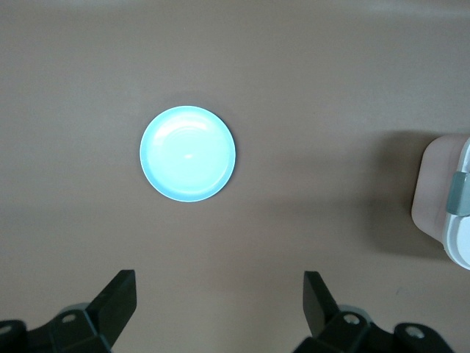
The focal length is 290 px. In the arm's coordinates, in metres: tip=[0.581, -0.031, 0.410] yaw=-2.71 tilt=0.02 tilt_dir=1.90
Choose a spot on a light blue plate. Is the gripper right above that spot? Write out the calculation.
Light blue plate: at (186, 145)
Spot straight below the gripper: (232, 188)
Error right in the picture ≈ -0.089 m
Error up in the picture ≈ 0.089 m
Picture right, in the arm's axes = (cos(yaw), sin(yaw)) = (cos(-2.71), sin(-2.71)) = (-0.908, -0.418)
Picture up, in the arm's axes = (-sin(yaw), cos(yaw)) = (0.418, -0.908)
Move = error right · picture right + error up · picture up = -0.089 · (-0.908, -0.418) + 0.089 · (0.418, -0.908) = (0.118, -0.044) m
New position = tip + move = (0.581, -0.031) + (0.118, -0.044) = (0.699, -0.075) m
Distance to move = √(0.118² + (-0.044)²) = 0.126 m
Lined up (within 0.02 m)? 0.126 ≥ 0.02, so no
